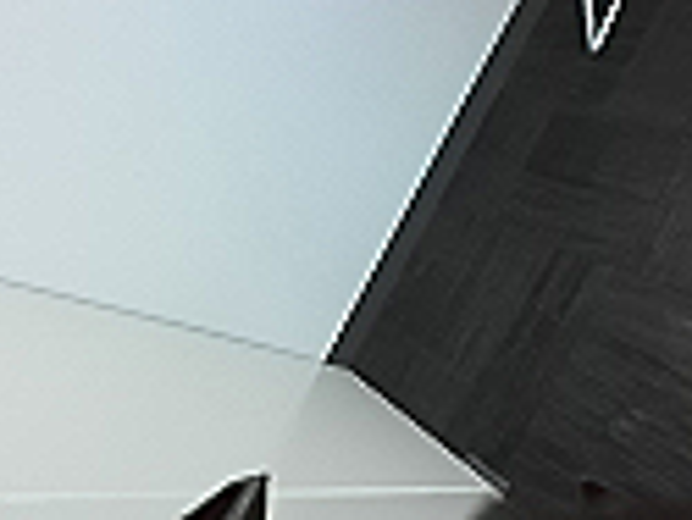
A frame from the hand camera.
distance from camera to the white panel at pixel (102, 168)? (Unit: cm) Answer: 85.6 centimetres
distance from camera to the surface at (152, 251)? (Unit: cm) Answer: 95.8 centimetres
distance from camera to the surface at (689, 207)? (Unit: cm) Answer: 96.9 centimetres
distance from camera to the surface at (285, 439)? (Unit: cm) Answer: 71.1 centimetres
